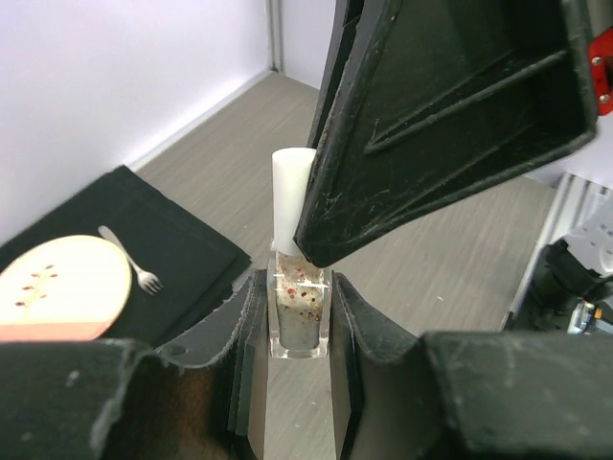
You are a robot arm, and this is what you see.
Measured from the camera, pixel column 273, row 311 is 0.12 meters away.
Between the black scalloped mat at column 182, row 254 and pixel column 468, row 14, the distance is 0.59 meters.
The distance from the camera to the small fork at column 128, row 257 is 0.61 meters.
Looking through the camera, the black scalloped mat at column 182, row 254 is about 0.61 meters away.
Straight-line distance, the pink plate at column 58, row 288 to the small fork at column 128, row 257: 0.11 meters.
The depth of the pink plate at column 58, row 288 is 0.57 meters.
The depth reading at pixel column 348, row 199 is 0.10 meters.
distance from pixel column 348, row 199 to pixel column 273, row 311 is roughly 0.04 meters
